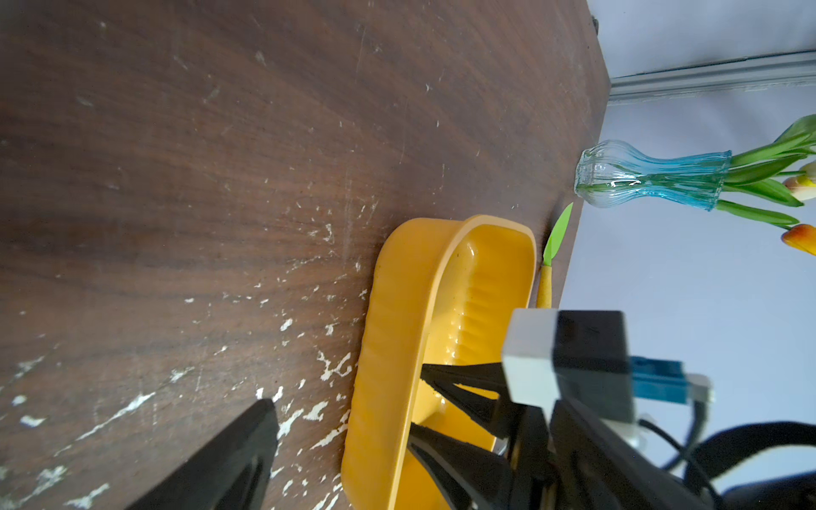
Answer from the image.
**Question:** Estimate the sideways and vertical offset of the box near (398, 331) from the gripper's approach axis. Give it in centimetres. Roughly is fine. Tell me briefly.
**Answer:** Move 1 cm left and 3 cm down.

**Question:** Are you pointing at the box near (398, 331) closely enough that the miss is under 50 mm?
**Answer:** yes

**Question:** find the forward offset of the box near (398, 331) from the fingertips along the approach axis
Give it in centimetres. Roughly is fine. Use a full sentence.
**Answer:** The forward distance from the fingertips along the tool axis to the box near (398, 331) is 7 cm.

